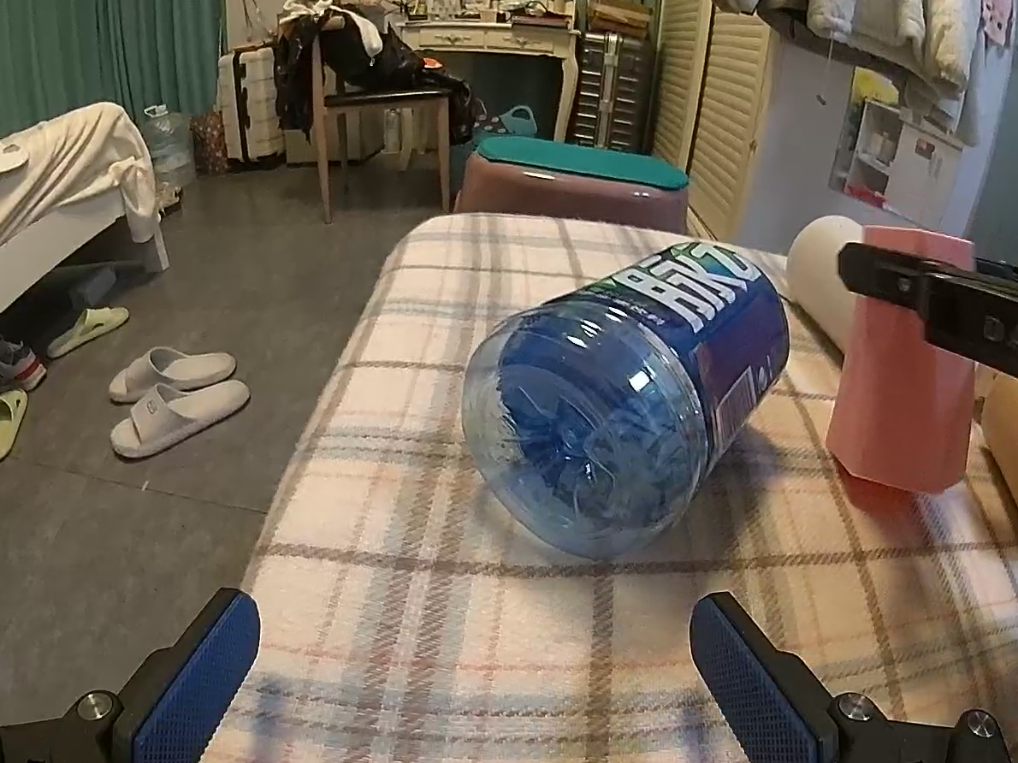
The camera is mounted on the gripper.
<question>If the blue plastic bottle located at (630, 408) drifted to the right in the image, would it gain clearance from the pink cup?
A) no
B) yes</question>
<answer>A</answer>
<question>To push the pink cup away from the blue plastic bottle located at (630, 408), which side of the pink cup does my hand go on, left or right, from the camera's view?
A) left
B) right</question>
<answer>A</answer>
